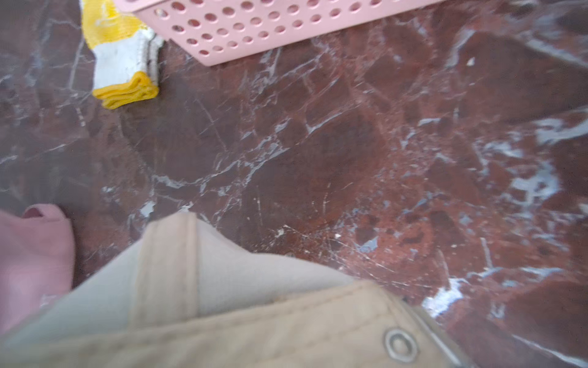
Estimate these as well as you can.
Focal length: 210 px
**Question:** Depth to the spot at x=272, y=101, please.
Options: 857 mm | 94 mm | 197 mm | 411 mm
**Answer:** 197 mm

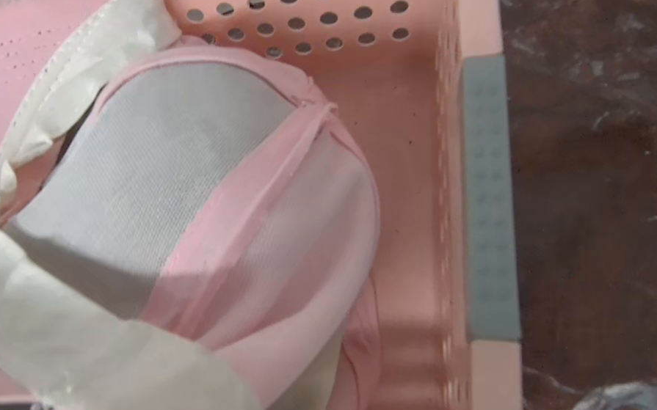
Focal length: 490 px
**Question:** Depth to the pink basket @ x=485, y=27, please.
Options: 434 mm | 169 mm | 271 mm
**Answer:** 169 mm

